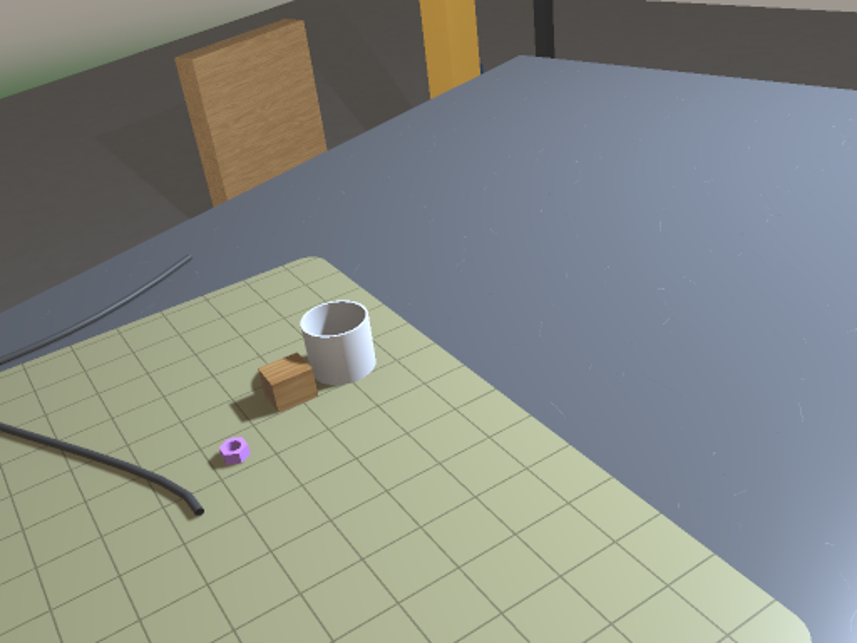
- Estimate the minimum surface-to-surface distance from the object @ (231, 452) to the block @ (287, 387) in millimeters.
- 30 mm
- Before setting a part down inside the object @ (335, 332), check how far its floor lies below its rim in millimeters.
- 27 mm
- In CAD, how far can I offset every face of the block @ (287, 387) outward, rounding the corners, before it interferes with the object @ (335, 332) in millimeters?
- 5 mm
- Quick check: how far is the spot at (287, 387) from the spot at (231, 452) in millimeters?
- 49 mm
